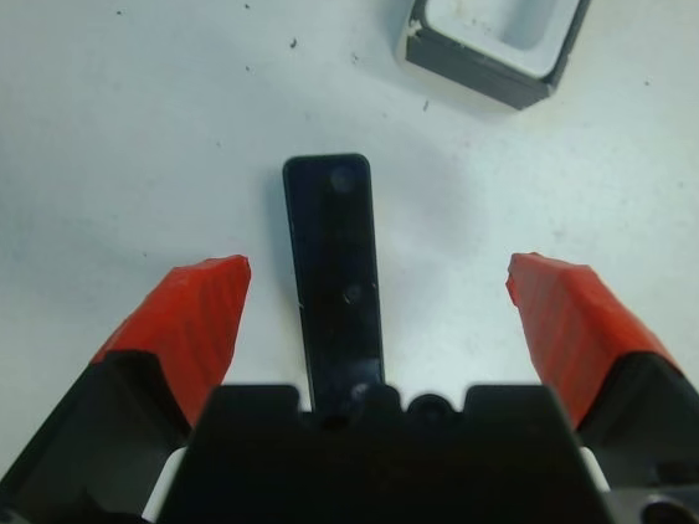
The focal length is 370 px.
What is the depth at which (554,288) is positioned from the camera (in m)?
0.092

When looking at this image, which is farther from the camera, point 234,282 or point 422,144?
point 422,144

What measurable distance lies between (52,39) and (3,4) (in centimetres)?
2.0

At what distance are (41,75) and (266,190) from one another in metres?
0.078

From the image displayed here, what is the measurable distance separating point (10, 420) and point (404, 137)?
7.28 inches

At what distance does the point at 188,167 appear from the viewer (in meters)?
0.134

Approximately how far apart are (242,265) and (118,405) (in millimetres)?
56

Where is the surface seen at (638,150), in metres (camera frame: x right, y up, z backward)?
(0.109, 0.042, -0.136)

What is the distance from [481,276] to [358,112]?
0.244 feet

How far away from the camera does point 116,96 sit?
0.130 meters

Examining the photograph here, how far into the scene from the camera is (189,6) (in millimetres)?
127

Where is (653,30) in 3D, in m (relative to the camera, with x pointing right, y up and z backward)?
(0.108, 0.083, -0.130)

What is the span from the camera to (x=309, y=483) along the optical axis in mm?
46

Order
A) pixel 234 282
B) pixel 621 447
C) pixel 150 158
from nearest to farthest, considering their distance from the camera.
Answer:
pixel 621 447
pixel 234 282
pixel 150 158

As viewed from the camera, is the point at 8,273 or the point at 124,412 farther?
the point at 8,273

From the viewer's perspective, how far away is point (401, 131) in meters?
0.133

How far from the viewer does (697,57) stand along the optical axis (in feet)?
0.430

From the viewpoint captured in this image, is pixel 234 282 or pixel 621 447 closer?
pixel 621 447

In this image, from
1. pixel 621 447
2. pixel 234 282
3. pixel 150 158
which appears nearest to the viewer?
pixel 621 447

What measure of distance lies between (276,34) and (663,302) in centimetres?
17.9

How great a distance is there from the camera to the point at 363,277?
12.4 cm

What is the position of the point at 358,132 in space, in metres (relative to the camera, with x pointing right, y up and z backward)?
(0.003, 0.044, -0.133)

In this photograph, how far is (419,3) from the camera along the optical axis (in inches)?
4.25
